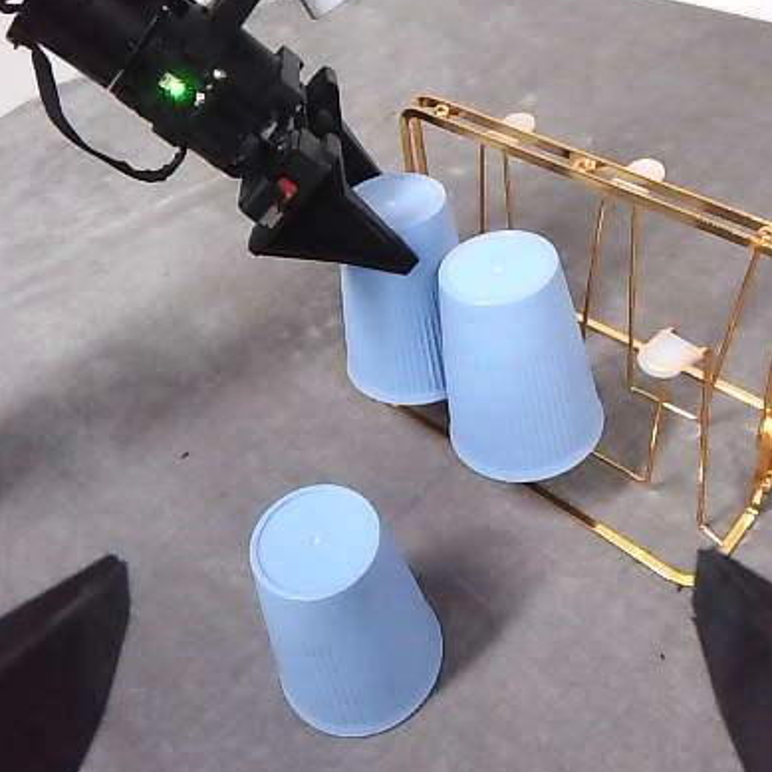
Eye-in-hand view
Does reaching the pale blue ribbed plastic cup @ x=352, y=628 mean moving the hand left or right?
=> Left.
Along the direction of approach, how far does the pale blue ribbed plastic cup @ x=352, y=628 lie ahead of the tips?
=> About 20.0 cm, forward only.
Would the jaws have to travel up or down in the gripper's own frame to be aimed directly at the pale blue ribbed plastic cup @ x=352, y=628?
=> Move the gripper down.
